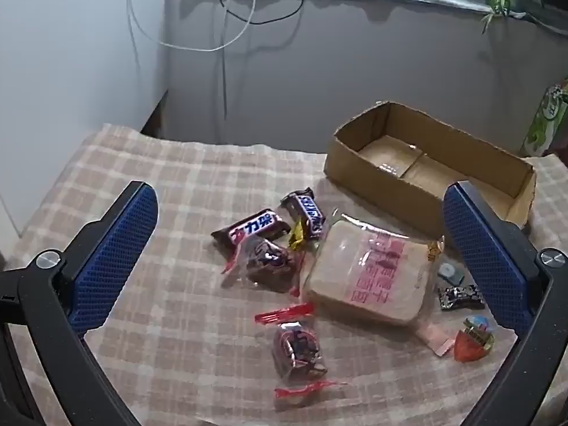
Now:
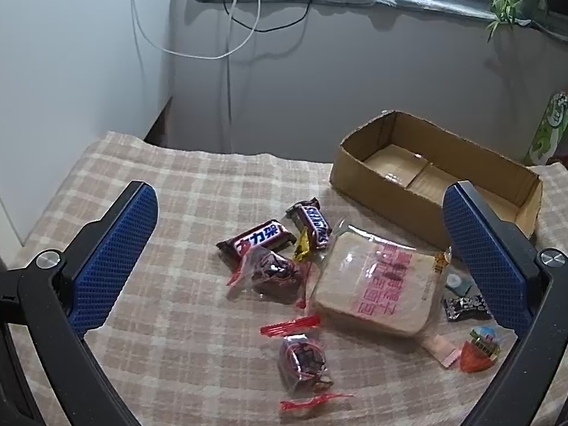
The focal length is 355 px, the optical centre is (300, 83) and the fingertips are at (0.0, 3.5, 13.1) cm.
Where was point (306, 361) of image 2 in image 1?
[300, 349]
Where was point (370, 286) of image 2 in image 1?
[363, 274]
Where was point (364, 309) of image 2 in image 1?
[357, 297]
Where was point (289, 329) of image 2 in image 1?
[283, 317]
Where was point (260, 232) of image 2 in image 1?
[254, 221]
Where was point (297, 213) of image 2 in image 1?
[291, 202]
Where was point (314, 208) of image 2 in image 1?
[308, 198]
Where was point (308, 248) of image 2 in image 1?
[302, 237]
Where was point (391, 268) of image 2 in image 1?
[384, 257]
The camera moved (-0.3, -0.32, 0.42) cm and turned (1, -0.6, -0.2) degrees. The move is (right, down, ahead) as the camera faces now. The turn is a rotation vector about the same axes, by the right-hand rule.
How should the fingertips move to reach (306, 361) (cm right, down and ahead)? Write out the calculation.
Same point in image 1: (300, 349)
Lens distortion: too large to triangulate
Depth ≈ 19.8 cm
Right of the camera ≈ 0.5 cm
Down from the camera ≈ 20.1 cm
From the fingertips = (right, down, depth) - fingertips = (0.5, 20.1, 19.8) - (0.0, 3.5, 13.1) = (0.5, 16.6, 6.7) cm
Between the fingers? no
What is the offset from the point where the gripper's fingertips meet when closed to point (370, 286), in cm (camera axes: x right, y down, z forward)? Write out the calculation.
Same point in image 1: (363, 274)
Lens distortion: too large to triangulate
Depth ≈ 25.6 cm
Right of the camera ≈ 5.8 cm
Down from the camera ≈ 16.9 cm
From the fingertips = (right, down, depth) - fingertips = (5.8, 16.9, 25.6) - (0.0, 3.5, 13.1) = (5.8, 13.4, 12.5) cm
Between the fingers? no
